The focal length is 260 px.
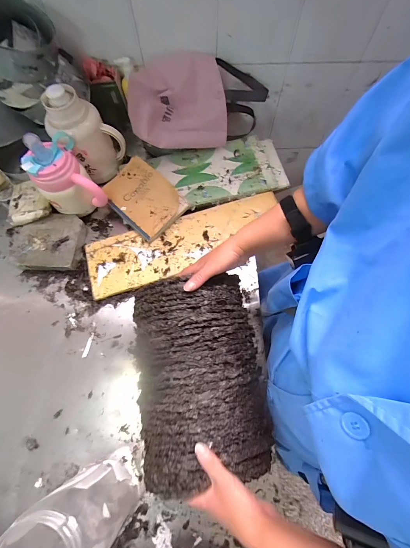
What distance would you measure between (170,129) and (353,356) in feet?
2.190

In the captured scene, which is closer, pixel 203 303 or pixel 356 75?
pixel 203 303

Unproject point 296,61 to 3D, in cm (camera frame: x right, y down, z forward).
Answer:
(24.8, -57.5, 70.5)

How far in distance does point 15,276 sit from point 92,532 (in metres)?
0.548

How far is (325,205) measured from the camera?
0.333m

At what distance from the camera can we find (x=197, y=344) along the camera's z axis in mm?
387

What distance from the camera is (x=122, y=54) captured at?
0.677 m

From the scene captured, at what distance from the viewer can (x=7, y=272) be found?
65.1 centimetres

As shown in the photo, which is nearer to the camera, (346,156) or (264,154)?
(346,156)

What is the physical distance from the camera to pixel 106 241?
2.152 ft

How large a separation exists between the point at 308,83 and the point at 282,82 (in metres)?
0.080

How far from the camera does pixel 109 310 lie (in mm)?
613

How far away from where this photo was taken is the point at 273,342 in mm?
408

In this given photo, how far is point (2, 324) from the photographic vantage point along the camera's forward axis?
1.998 feet

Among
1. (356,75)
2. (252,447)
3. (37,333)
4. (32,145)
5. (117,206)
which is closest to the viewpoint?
(252,447)

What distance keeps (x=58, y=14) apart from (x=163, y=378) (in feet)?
2.685

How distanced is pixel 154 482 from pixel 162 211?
0.529m

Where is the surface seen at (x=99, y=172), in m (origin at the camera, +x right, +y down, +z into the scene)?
(-0.278, -0.268, 0.702)

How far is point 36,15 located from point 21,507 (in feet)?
3.187

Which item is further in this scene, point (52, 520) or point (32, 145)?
point (32, 145)

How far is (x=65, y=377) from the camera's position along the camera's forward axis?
57.1 centimetres

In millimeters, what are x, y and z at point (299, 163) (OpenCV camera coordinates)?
(377, -435, 1029)

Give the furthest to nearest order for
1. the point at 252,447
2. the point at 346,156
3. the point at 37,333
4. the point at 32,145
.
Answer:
the point at 37,333, the point at 32,145, the point at 252,447, the point at 346,156
